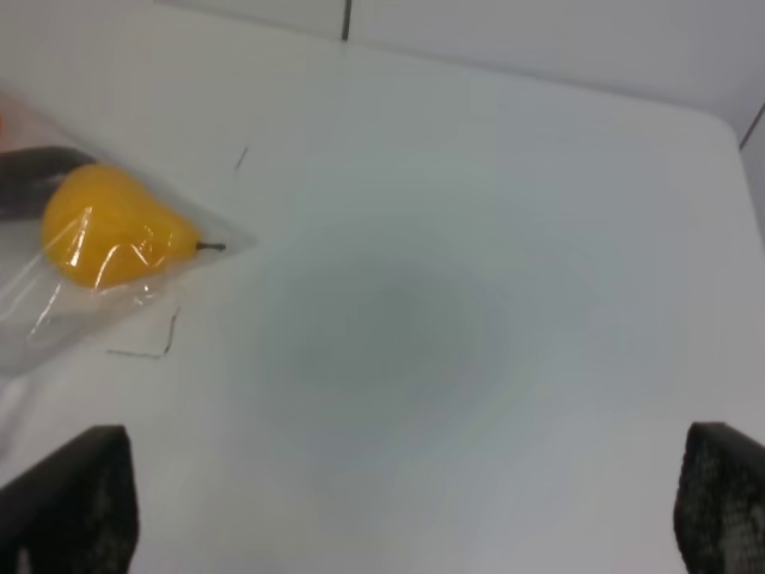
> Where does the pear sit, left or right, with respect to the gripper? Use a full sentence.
In the photo, the pear is found to the left of the gripper.
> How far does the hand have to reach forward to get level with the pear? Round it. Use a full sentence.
Along the gripper's pointing direction, the pear lies ahead of the fingertips by 35cm.
